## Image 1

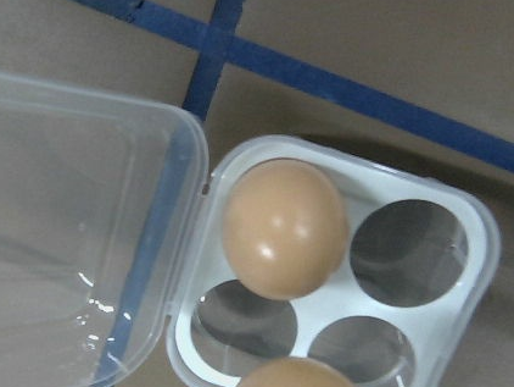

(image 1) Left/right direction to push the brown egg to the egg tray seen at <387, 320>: right.
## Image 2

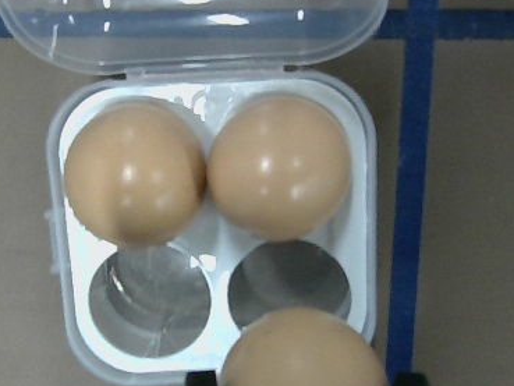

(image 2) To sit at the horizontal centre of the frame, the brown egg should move right.
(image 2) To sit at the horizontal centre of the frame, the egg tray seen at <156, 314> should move right.
